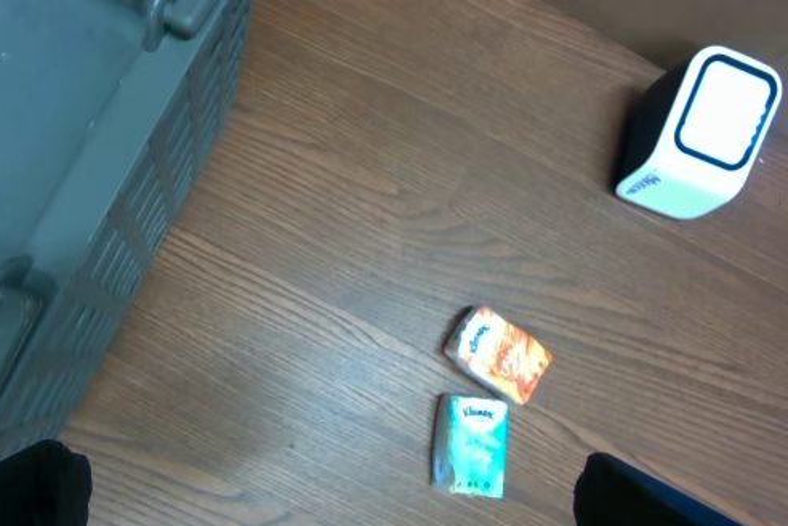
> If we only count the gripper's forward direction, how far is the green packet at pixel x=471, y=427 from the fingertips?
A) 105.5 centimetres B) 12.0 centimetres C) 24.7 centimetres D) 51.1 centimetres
C
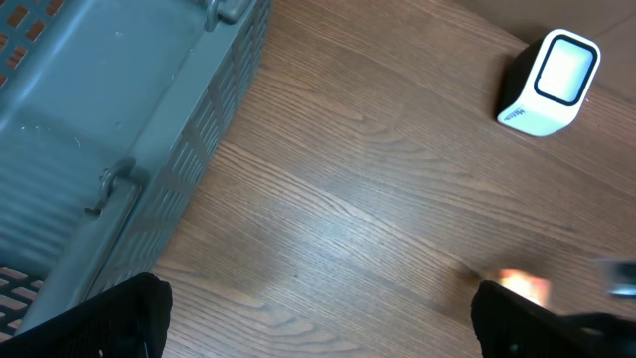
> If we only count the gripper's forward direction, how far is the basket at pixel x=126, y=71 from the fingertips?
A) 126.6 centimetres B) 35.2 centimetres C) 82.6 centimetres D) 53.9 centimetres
B
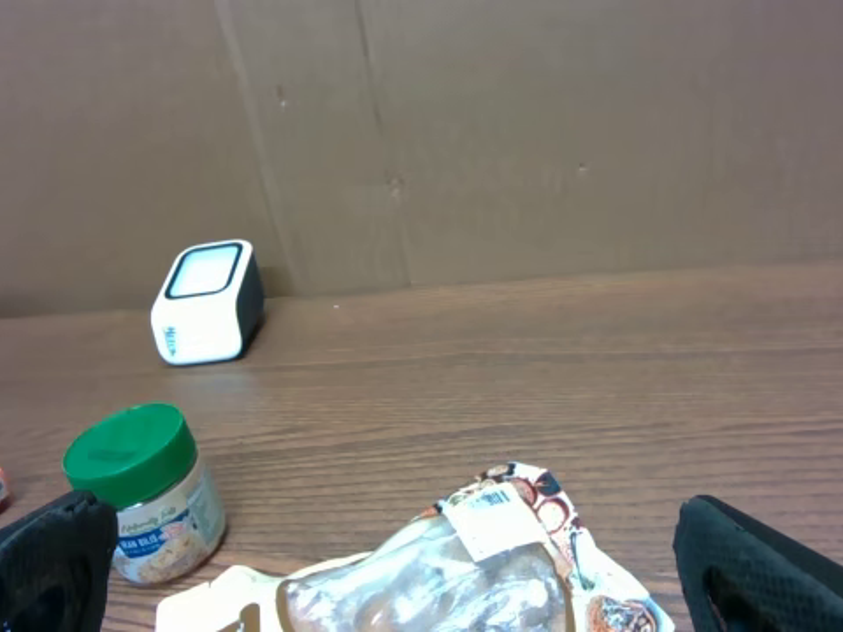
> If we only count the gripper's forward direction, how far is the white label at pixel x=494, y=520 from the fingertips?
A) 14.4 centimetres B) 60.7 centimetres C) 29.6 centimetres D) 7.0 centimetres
A
